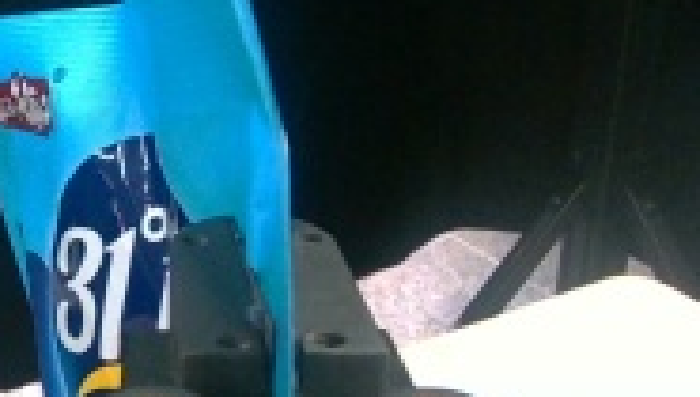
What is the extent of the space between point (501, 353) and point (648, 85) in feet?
3.163

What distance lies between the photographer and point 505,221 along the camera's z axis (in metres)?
1.574

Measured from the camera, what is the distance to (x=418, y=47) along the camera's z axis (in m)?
1.343

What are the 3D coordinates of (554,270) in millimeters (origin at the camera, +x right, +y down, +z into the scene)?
(346, 128, 1540)

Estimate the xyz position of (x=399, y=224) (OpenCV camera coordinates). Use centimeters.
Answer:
(7.7, 4.7, 147.4)

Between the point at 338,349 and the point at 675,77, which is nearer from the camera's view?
the point at 338,349

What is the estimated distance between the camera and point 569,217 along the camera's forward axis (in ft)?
4.804

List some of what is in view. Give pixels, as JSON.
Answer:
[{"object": "pouch", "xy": [122, 141]}]

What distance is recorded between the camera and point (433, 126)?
1.425 metres

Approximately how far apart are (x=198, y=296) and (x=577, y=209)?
4.661 feet

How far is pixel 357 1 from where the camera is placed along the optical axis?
1.247 metres

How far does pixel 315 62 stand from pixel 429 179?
337 mm

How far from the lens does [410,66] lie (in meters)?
1.348

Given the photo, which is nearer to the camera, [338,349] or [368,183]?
[338,349]

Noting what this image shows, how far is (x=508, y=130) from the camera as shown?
147.7 cm

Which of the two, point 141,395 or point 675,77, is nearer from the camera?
point 141,395

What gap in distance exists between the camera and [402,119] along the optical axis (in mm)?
1379

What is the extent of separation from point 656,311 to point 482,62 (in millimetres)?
906
